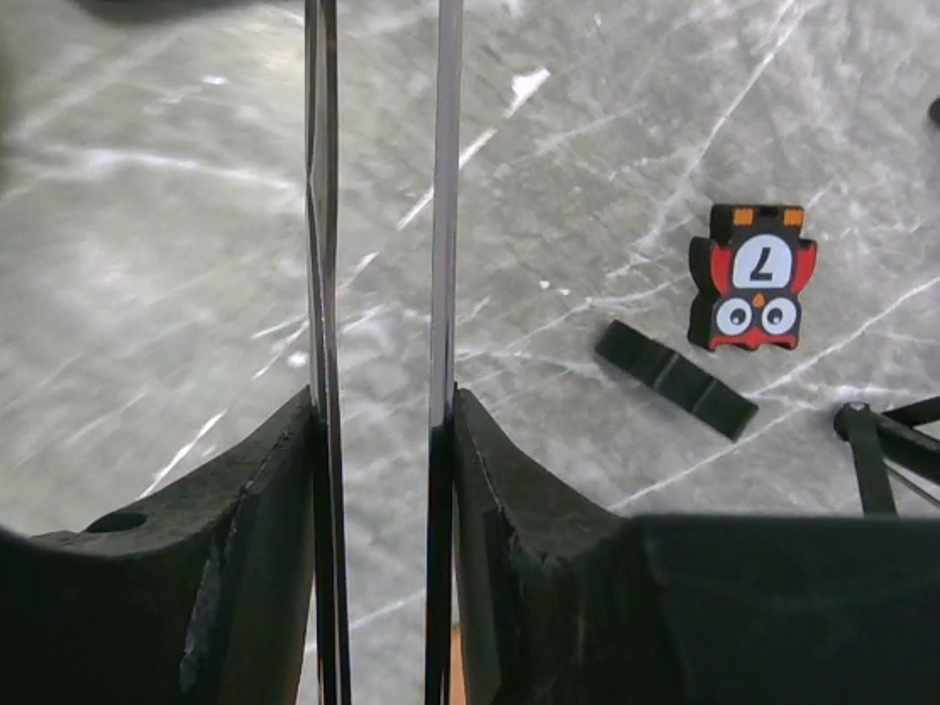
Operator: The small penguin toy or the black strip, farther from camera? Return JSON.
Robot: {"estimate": "small penguin toy"}
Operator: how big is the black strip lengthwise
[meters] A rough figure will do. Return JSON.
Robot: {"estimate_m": 0.07}
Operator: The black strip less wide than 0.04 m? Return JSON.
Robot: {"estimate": true}
